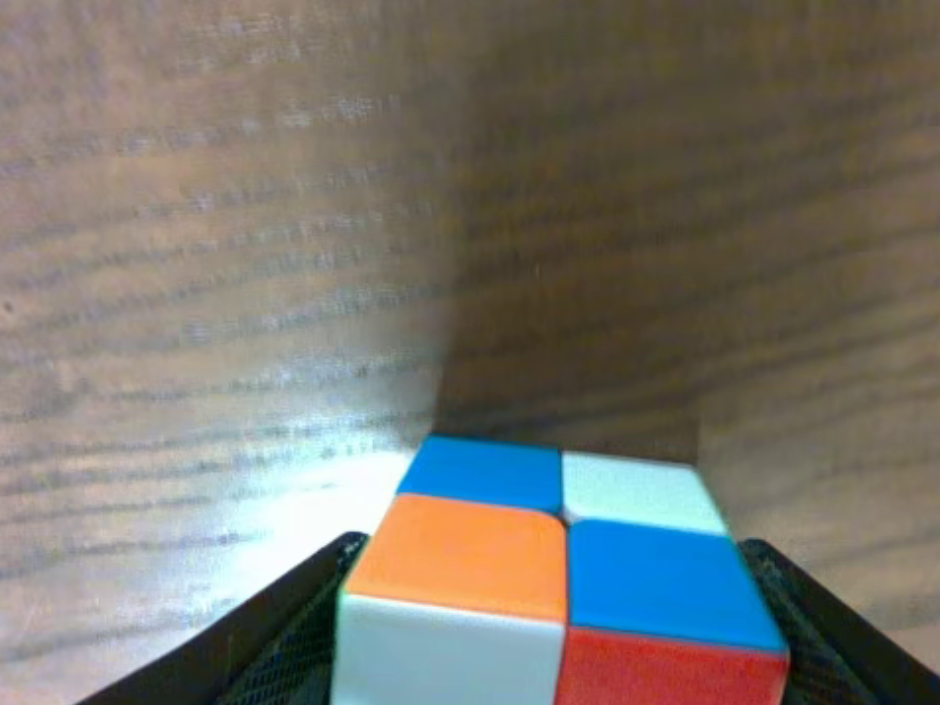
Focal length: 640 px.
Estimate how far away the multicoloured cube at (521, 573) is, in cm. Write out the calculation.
True size ≈ 4.8 cm
Edge pixels: (353, 573), (747, 573)
Apparent size = 747 - 353 = 394 px
Depth = focal length × true size / apparent size = 640 × 4.8 / 394 = 7.8 cm
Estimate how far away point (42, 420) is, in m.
0.117
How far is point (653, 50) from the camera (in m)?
0.103
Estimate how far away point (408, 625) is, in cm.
6.9
